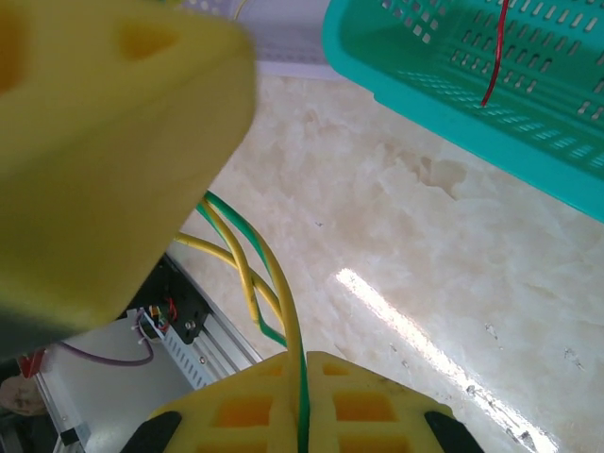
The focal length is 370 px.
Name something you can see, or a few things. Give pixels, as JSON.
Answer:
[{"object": "green-and-yellow cable", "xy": [239, 252]}]

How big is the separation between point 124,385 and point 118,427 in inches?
2.44

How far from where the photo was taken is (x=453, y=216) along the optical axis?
0.299 metres

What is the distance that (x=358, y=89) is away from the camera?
0.346 meters

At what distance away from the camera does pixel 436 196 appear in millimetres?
307

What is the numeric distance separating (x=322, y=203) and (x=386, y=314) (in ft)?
0.406

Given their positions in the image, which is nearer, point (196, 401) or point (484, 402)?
point (196, 401)

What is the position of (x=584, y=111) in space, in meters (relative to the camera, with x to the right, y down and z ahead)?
(0.188, -0.079, 0.244)

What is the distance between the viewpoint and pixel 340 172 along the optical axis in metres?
0.361

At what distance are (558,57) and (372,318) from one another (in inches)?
9.74

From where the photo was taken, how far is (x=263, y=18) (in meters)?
0.408

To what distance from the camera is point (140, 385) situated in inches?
23.00

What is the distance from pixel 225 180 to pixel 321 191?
143mm

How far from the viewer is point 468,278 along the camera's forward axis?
29.4cm

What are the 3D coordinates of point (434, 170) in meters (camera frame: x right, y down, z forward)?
(0.110, -0.050, 0.307)

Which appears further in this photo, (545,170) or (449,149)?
(449,149)

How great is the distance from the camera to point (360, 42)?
9.75 inches

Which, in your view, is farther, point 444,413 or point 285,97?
point 285,97
